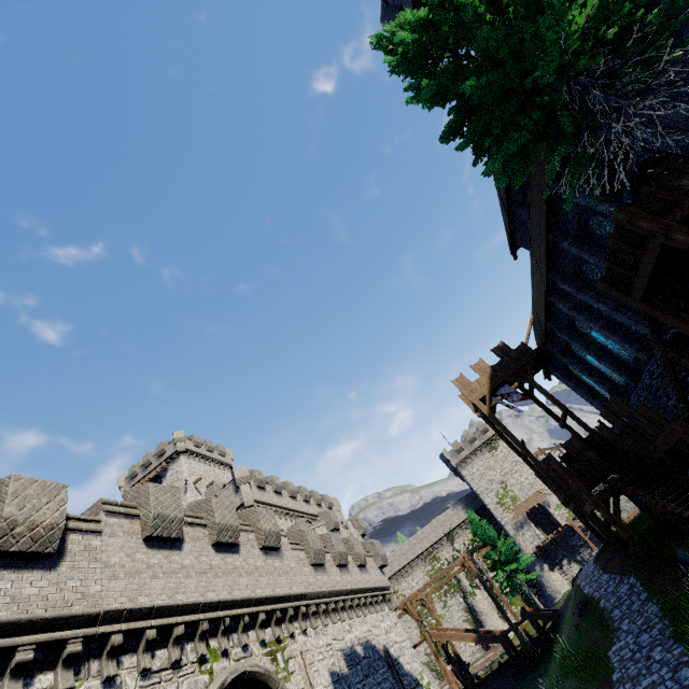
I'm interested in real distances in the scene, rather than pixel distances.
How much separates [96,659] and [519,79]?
59.0 feet

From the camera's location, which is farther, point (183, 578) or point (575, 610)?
point (575, 610)

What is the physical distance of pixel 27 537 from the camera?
8070mm

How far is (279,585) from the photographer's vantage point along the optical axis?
49.0 ft

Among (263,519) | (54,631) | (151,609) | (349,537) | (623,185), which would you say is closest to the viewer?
(54,631)

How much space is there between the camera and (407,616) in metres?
51.2

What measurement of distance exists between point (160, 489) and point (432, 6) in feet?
57.5

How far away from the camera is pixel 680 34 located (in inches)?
338

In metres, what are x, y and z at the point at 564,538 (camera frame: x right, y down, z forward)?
(29.40, 25.95, 46.00)

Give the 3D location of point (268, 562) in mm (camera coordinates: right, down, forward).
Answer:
(-3384, 9720, 15359)

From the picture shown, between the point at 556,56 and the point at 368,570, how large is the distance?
27.5 m

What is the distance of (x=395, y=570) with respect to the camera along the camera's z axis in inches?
2144

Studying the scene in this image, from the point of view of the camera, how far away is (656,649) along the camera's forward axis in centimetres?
1092

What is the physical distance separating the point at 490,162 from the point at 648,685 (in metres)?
15.4

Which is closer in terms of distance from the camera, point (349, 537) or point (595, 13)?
point (595, 13)

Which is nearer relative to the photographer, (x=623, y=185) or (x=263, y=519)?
(x=623, y=185)

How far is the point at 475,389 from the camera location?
2619 cm

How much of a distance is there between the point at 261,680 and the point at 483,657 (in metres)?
46.1

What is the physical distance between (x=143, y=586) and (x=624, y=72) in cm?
1823

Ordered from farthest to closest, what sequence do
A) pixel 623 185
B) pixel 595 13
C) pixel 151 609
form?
1. pixel 623 185
2. pixel 151 609
3. pixel 595 13

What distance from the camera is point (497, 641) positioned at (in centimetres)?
2625

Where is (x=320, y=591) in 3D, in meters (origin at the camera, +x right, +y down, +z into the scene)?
(-1.20, 12.28, 17.12)

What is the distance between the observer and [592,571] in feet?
63.6
